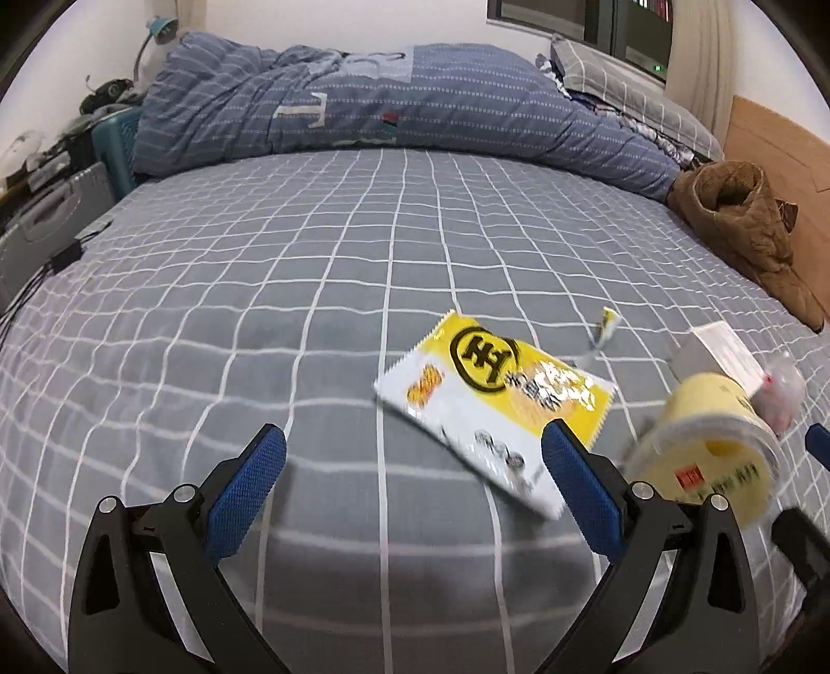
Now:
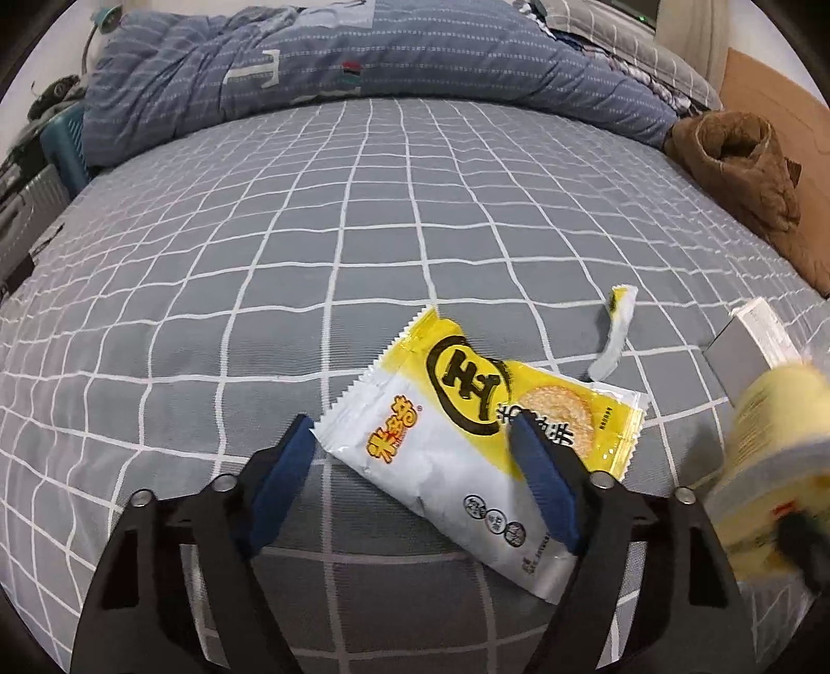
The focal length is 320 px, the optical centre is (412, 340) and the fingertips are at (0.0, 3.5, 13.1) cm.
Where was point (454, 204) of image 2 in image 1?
[476, 250]
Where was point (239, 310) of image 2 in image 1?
[316, 308]
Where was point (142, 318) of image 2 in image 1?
[225, 305]
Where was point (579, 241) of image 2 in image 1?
[571, 281]
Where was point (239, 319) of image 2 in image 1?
[316, 314]
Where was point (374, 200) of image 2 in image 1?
[414, 242]
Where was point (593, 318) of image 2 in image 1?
[576, 334]
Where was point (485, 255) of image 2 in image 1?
[497, 288]
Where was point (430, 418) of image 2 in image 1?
[451, 380]
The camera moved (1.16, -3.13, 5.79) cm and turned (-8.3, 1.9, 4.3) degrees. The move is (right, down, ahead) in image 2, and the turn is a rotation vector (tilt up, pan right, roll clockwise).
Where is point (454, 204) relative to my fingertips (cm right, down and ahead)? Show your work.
Match in image 1: (476, 250)
Lens distortion: too large to triangulate
Estimated depth ≈ 22.0 cm
Right of the camera ≈ 3.2 cm
Down from the camera ≈ -10.1 cm
Offset = (right, down, depth) − fingertips = (3.2, -10.1, 22.0) − (0.0, 3.5, 13.1) = (3.2, -13.6, 8.9) cm
Would the fingertips close on that exact spot? no
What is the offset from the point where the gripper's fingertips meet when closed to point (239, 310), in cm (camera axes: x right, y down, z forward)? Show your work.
Match in image 1: (316, 308)
Lens distortion: too large to triangulate
Estimated depth ≈ 14.3 cm
Right of the camera ≈ -8.6 cm
Down from the camera ≈ -1.5 cm
Offset = (right, down, depth) − fingertips = (-8.6, -1.5, 14.3) − (0.0, 3.5, 13.1) = (-8.6, -5.0, 1.2) cm
Would the fingertips close on that exact spot? no
